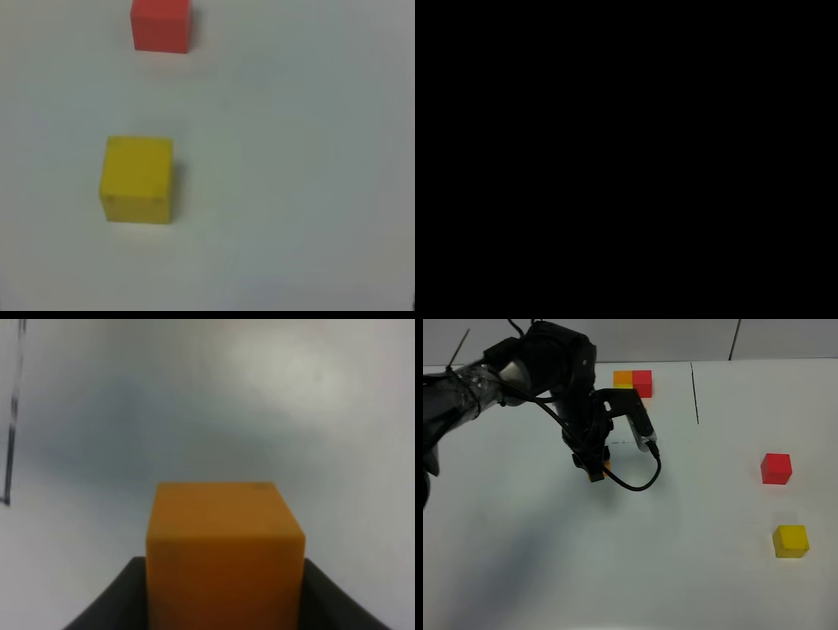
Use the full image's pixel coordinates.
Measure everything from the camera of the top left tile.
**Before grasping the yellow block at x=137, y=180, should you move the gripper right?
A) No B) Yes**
A

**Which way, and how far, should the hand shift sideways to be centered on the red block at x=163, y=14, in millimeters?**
4mm left

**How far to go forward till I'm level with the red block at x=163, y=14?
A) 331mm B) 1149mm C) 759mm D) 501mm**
A

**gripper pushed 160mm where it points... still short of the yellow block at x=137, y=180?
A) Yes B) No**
A

